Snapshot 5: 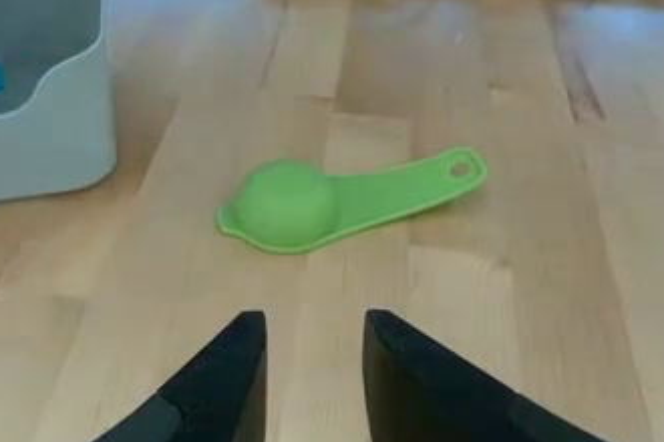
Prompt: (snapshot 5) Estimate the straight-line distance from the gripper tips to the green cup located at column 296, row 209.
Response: 204 millimeters

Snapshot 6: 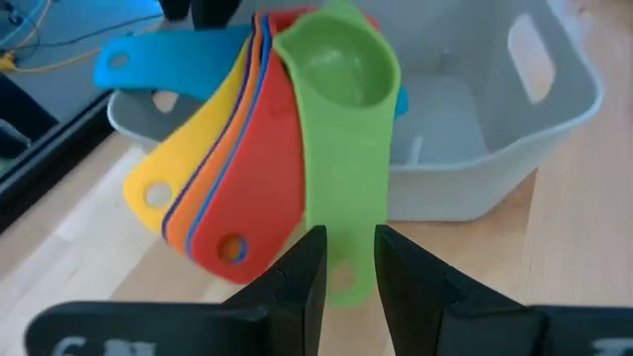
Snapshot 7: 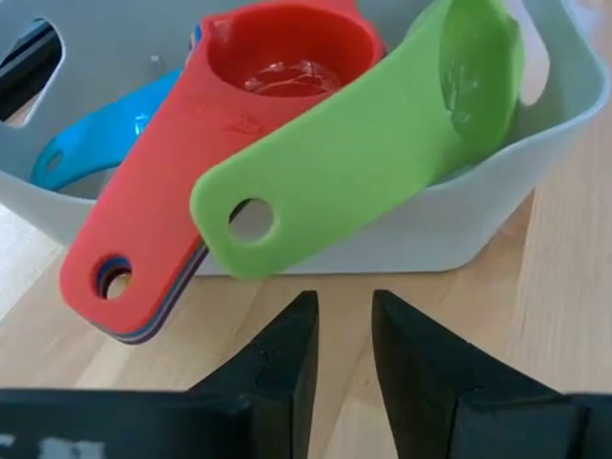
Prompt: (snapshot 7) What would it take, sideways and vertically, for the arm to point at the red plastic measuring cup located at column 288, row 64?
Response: 17 millimeters left; 63 millimeters up

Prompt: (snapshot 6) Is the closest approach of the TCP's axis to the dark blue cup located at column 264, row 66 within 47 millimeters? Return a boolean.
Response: false

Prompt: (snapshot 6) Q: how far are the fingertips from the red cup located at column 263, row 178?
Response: 38 millimeters

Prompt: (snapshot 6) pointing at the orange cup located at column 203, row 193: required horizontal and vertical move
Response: 53 millimeters left; 12 millimeters up

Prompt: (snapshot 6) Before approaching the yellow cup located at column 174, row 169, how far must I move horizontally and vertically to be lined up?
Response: 68 millimeters left; 17 millimeters up

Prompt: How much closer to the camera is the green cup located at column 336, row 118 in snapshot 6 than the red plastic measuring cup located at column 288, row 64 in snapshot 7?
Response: 38 millimeters

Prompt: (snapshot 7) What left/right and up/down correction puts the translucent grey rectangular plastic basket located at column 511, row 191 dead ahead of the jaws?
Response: 51 millimeters right; 26 millimeters up

